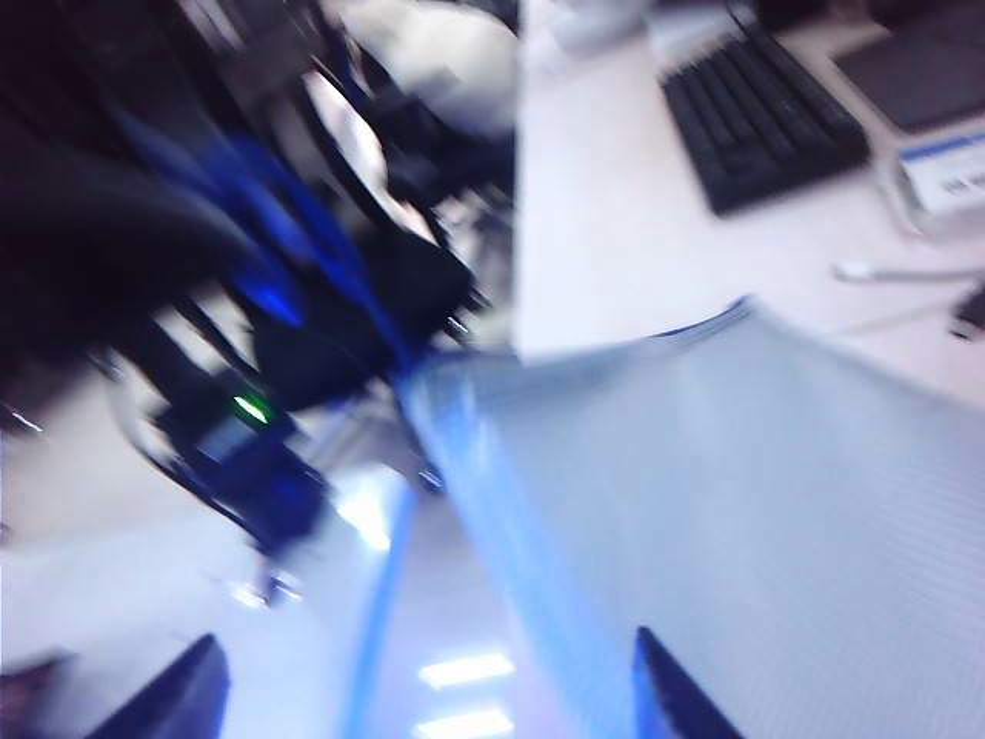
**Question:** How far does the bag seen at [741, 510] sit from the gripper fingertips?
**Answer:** 13.4 inches

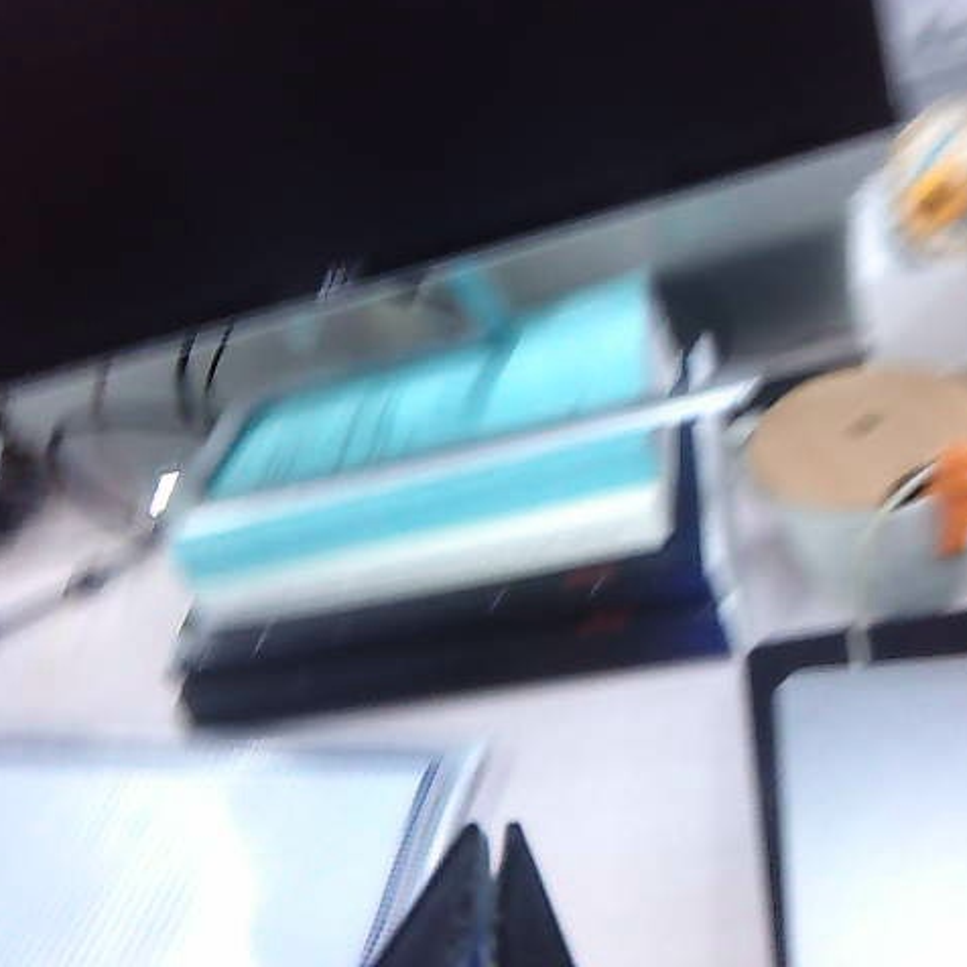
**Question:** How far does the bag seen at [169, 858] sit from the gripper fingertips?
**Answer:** 15.7 inches

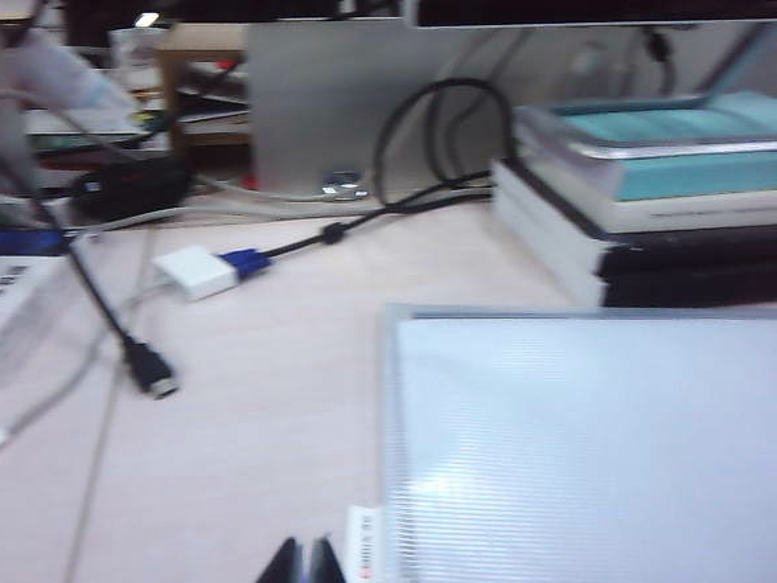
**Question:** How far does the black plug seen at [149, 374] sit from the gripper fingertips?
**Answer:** 11.1 inches

